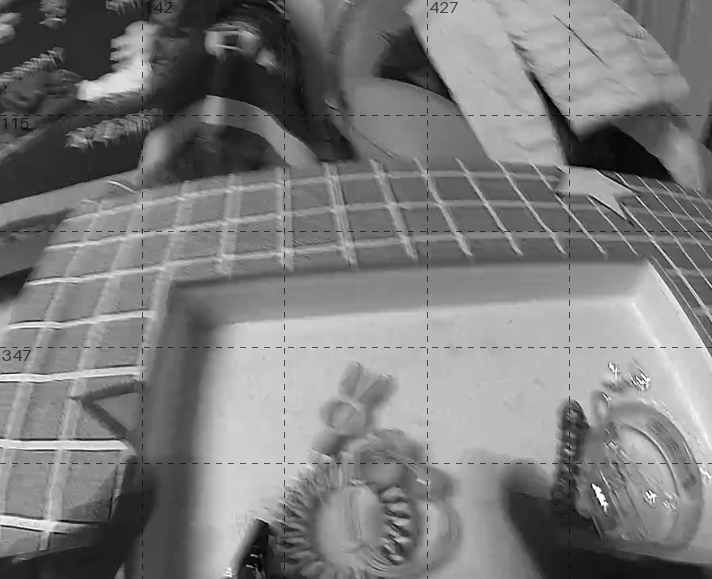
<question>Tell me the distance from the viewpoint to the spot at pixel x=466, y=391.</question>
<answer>7.4 inches</answer>
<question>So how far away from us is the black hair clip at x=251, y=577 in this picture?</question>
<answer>4.4 inches</answer>
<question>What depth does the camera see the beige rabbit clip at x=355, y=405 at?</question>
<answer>7.0 inches</answer>
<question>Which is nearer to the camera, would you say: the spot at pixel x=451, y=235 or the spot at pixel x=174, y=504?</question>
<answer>the spot at pixel x=174, y=504</answer>
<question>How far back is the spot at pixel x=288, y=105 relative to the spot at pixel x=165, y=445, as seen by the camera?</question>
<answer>23.2 inches</answer>
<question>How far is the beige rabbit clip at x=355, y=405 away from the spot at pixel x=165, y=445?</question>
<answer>3.3 inches</answer>
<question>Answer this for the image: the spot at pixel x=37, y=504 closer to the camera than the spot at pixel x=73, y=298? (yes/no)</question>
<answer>yes</answer>
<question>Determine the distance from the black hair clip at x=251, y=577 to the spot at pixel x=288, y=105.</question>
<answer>30.8 inches</answer>
